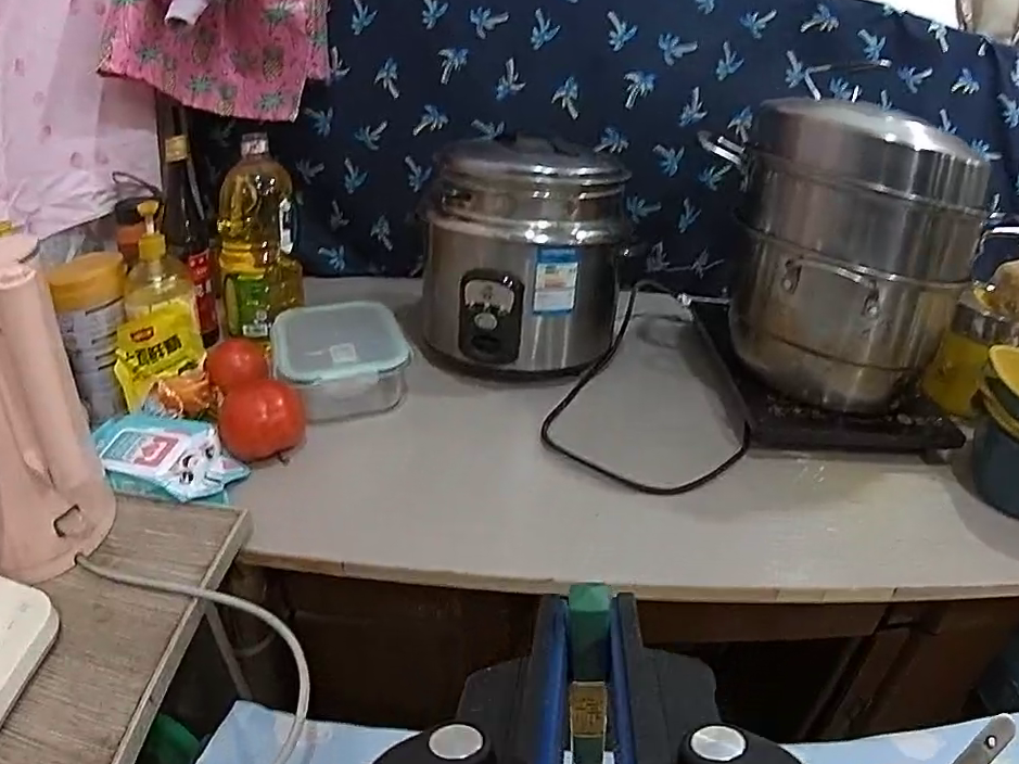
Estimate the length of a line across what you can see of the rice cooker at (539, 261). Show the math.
Physical size ≈ 22.2 cm
Edge pixels: (426, 257), (619, 264)
Size in pixels = sqrt((619 - 426)^2 + (264 - 257)^2) = 193 px
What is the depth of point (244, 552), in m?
0.504
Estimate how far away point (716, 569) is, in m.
0.550
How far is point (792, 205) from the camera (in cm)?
63.0
